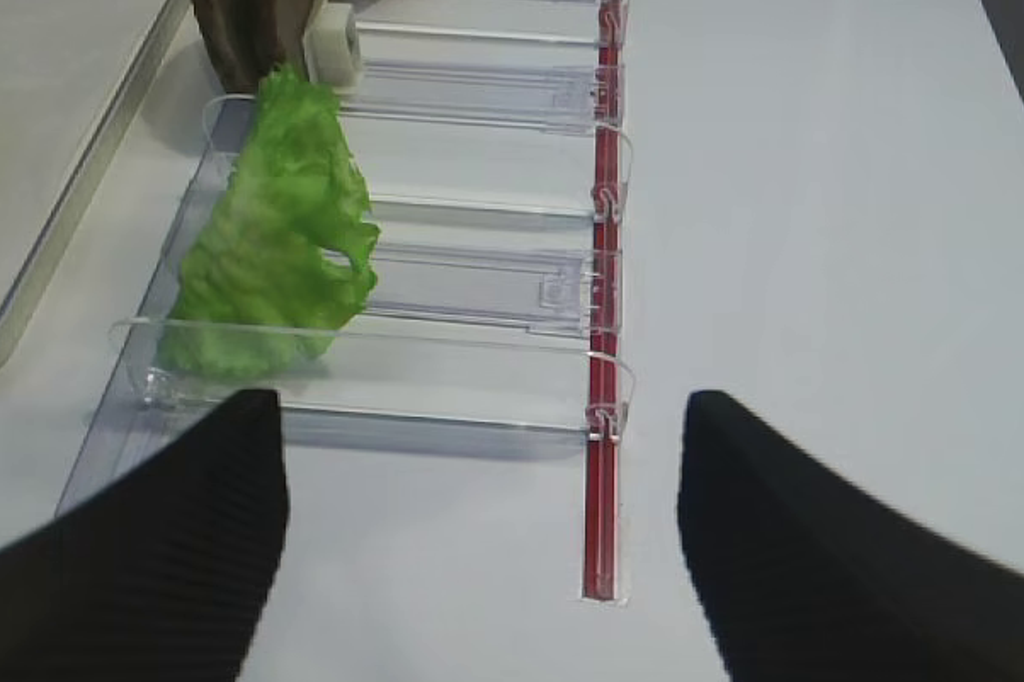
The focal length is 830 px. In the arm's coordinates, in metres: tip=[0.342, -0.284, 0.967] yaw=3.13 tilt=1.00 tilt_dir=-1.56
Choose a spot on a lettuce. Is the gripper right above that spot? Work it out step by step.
Lettuce: at (293, 204)
Where the gripper would land: (495, 655)
Offset right in the image ≈ -0.067 m
Offset up in the image ≈ 0.127 m
Image right, in the arm's axes = (cos(yaw), sin(yaw)) = (cos(3.13), sin(3.13)) = (-1.000, 0.012)
Image up, in the arm's axes = (-sin(yaw), cos(yaw)) = (-0.012, -1.000)
Move = offset right × image right + offset up × image up = -0.067 × (-1.000, 0.012) + 0.127 × (-0.012, -1.000) = (0.065, -0.128) m
Target = tip + move = (0.342, -0.284) + (0.065, -0.128) = (0.407, -0.412) m
Length of the move = √(0.065² + (-0.128)²) = 0.144 m
Lined up (within 0.02 m)? 0.144 ≥ 0.02, so no
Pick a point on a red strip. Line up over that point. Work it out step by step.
Red strip: at (599, 536)
Where the gripper would land: (495, 655)
Offset right in the image ≈ 0.035 m
Offset up in the image ≈ 0.036 m
Image right, in the arm's axes = (cos(yaw), sin(yaw)) = (cos(3.13), sin(3.13)) = (-1.000, 0.012)
Image up, in the arm's axes = (-sin(yaw), cos(yaw)) = (-0.012, -1.000)
Move = offset right × image right + offset up × image up = 0.035 × (-1.000, 0.012) + 0.036 × (-0.012, -1.000) = (-0.035, -0.036) m
Target = tip + move = (0.342, -0.284) + (-0.035, -0.036) = (0.307, -0.320) m
Length of the move = √((-0.035)² + (-0.036)²) = 0.050 m
Lined up already (within 0.02 m)? 0.050 ≥ 0.02, so no
